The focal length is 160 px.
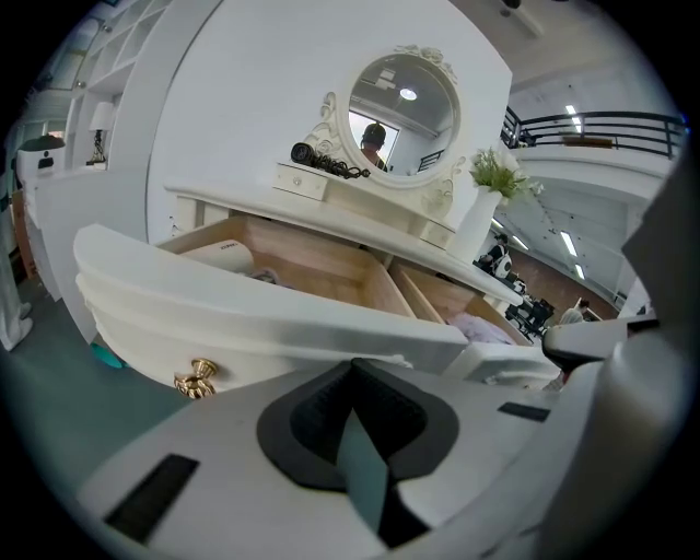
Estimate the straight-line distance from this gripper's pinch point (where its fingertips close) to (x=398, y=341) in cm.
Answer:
2.9

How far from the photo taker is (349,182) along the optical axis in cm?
47.7

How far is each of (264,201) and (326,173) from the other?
308mm

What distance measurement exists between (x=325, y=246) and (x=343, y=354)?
9.77 inches

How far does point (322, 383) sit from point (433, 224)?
0.627 m

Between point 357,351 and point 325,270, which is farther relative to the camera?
point 325,270

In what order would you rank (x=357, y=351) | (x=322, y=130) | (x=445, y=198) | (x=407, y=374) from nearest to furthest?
(x=407, y=374)
(x=357, y=351)
(x=322, y=130)
(x=445, y=198)

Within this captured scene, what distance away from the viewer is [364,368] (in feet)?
0.309

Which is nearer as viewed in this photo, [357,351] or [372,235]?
[357,351]

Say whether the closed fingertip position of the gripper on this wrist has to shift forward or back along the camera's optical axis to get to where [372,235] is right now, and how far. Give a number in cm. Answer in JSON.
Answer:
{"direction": "forward", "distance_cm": 16.1}

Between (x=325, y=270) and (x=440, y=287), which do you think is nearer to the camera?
(x=325, y=270)

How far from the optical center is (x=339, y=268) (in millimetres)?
350

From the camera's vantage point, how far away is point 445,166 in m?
0.548

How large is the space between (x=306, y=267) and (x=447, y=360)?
11.82 inches

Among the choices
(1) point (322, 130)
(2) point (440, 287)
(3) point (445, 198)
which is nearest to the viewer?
(2) point (440, 287)

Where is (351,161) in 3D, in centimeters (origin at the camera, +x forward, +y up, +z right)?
(53.4, 42.9, 1.1)

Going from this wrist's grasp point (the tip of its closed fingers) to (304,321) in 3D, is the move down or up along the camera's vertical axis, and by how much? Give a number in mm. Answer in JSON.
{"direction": "up", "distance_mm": 27}

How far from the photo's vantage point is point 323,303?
0.108 m

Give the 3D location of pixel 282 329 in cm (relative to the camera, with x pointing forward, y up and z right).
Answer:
(9.4, -3.2, -4.0)

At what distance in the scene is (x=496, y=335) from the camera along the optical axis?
21.6cm

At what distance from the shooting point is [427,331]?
12.0 centimetres

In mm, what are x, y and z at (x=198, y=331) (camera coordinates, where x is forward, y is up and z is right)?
(80, -34, -95)

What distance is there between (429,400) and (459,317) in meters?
0.289

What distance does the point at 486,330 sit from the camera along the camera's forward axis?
8.82 inches

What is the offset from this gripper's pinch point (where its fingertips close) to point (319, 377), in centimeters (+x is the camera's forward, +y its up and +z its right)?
(-2.5, -0.4, -2.4)

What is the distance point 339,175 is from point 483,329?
22.49 inches

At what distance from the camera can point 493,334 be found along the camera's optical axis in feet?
0.713
